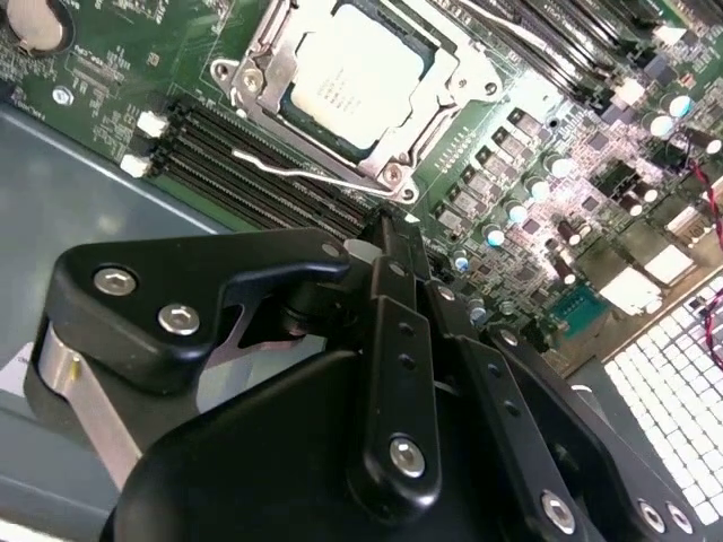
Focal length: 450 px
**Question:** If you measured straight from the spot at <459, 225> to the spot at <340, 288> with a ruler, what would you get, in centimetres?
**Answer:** 11.8 cm

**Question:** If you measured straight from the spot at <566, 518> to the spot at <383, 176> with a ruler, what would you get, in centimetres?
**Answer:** 15.4 cm

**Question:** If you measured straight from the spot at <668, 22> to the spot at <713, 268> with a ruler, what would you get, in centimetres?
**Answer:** 10.1 cm

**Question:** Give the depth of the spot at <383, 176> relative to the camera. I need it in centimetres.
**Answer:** 19.7 cm

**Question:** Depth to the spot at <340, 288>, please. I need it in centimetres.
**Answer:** 11.3 cm

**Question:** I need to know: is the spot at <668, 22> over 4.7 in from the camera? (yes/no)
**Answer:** yes

